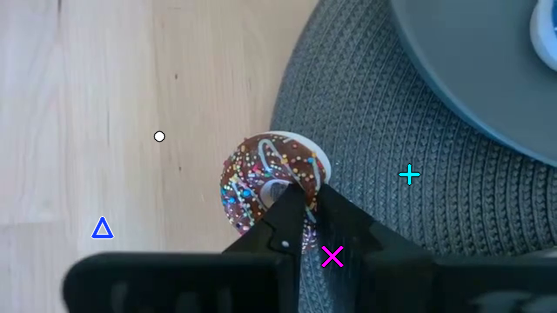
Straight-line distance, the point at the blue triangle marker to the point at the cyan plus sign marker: 15.0 cm.
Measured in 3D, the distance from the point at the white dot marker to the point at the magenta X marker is 10.2 cm.
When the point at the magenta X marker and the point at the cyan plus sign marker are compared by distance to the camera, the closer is the point at the magenta X marker.
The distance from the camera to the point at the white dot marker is 14.0 cm.
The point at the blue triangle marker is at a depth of 13.9 cm.
